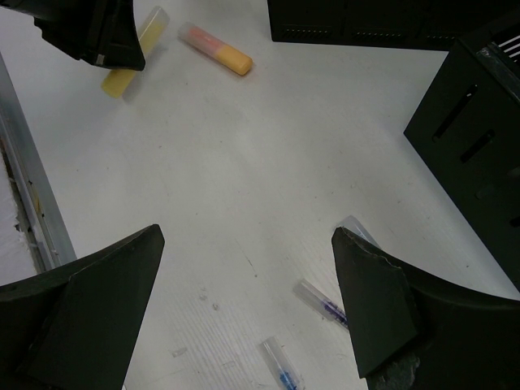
> Which way is the highlighter seen at (203,41) from the fingertips, left or right, and how far (inches)? Answer in a sentence.
The side-to-side move that centers the gripper on the highlighter seen at (203,41) is 2.6 inches to the left.
> Where along the depth axis is the highlighter seen at (203,41), counting from the camera (inches)? Answer in a sentence.
Relative to the camera, the highlighter seen at (203,41) sits at a depth of 15.4 inches.
